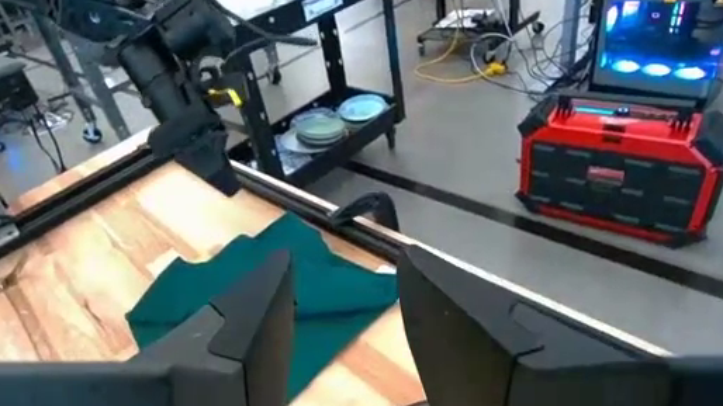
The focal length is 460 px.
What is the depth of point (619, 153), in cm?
134.0
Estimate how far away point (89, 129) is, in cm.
312.6
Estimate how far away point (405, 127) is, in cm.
239.5
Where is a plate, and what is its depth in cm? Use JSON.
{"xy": [363, 107], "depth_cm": 211.7}
